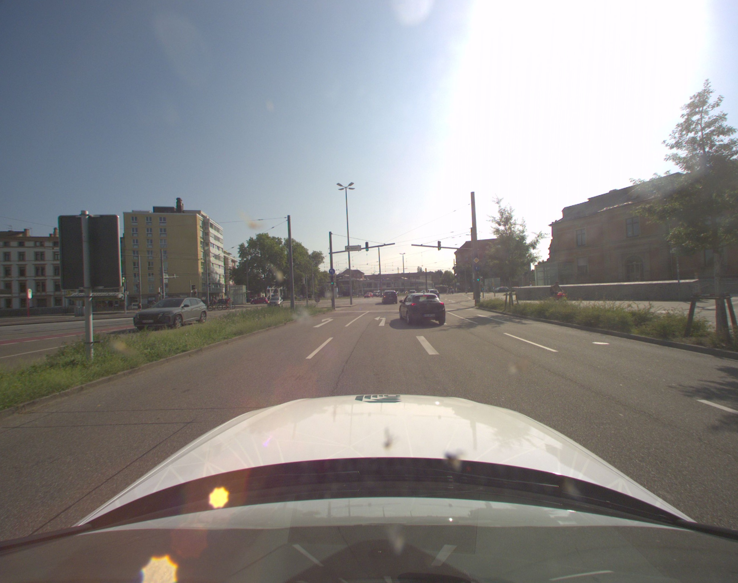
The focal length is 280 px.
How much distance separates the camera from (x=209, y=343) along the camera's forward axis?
7.96m

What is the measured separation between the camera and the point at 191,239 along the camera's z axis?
225 feet

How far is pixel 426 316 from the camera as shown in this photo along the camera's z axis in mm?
11697

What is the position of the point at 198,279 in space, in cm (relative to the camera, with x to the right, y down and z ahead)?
(-4404, -255, 6942)

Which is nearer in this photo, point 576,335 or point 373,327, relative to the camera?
point 576,335

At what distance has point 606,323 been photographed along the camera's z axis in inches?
376

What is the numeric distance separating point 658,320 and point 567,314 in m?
3.93

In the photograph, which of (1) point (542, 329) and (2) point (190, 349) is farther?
(1) point (542, 329)

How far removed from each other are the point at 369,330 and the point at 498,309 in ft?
41.1

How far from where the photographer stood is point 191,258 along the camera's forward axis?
68443mm

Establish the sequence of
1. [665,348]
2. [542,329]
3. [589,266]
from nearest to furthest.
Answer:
[665,348] < [542,329] < [589,266]

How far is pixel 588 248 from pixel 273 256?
67.5m

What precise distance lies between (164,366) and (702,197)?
44.6 feet

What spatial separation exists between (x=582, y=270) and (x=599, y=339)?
45.7 metres

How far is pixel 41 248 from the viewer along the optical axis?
62.0 meters

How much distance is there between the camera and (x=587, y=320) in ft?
33.4

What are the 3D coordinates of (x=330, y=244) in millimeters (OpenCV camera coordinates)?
(-4148, -4221, 26047)

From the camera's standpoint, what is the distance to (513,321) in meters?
12.9

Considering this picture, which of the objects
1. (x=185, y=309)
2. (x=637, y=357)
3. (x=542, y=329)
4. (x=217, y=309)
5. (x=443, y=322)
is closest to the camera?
(x=637, y=357)

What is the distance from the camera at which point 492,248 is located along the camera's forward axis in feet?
63.1

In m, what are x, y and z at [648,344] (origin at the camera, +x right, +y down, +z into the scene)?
(7.18, 1.40, 7.22)

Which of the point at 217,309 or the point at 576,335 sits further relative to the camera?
the point at 217,309

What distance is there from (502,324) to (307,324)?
8982 mm
